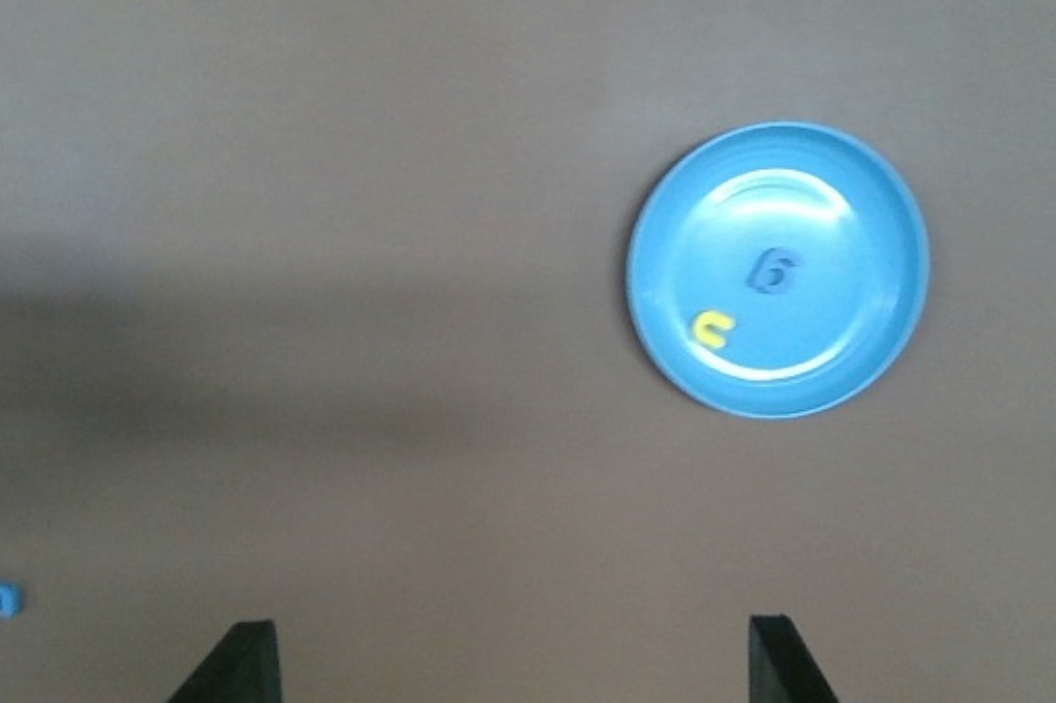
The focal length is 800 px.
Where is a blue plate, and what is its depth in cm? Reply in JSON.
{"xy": [778, 253], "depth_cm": 54.2}
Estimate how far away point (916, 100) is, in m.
0.53
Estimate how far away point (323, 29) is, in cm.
52.8
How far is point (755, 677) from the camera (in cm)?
14.5
